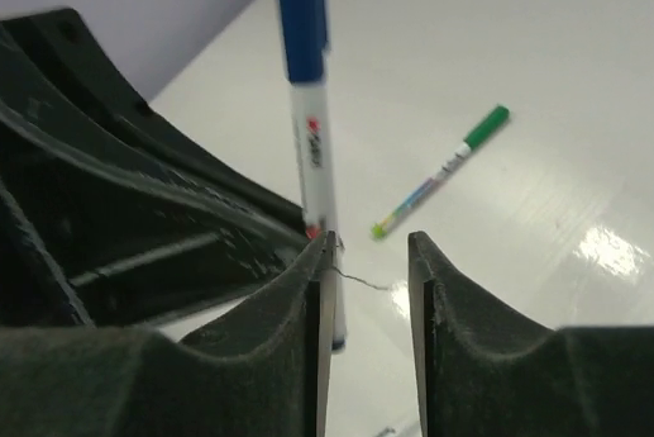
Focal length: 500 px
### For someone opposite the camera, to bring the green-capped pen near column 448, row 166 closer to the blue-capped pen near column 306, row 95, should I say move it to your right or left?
Right

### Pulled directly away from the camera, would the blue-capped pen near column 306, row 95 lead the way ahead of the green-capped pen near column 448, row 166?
No

